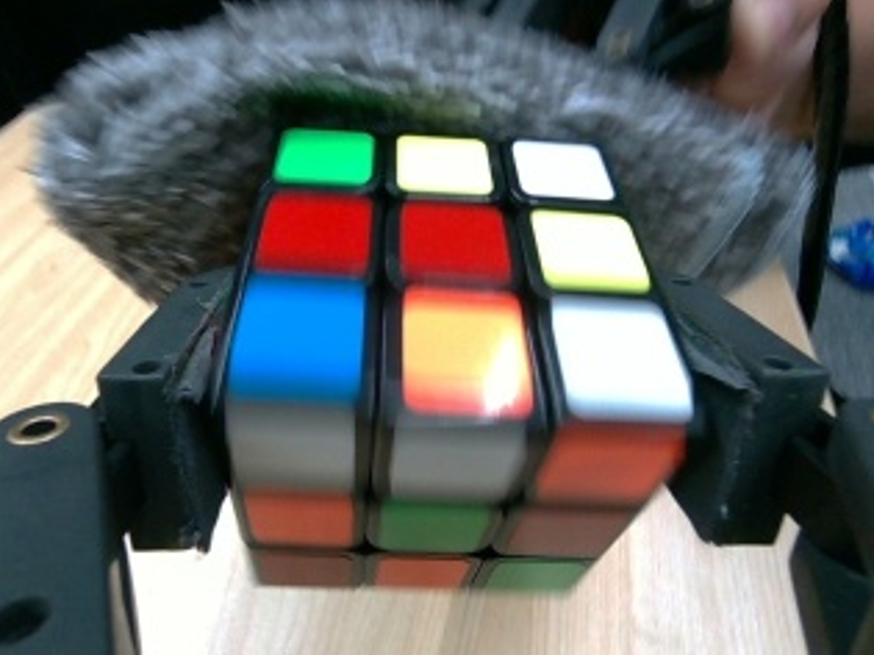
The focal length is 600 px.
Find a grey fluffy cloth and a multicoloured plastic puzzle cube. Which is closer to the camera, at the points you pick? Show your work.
Grey fluffy cloth: at (170, 106), depth ≈ 10.7 cm
Multicoloured plastic puzzle cube: at (456, 389), depth ≈ 6.5 cm
Comparison: 6.5 < 10.7
Closer to the camera: multicoloured plastic puzzle cube
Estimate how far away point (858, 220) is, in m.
1.390
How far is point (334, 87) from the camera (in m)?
0.105
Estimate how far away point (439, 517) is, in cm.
7.7
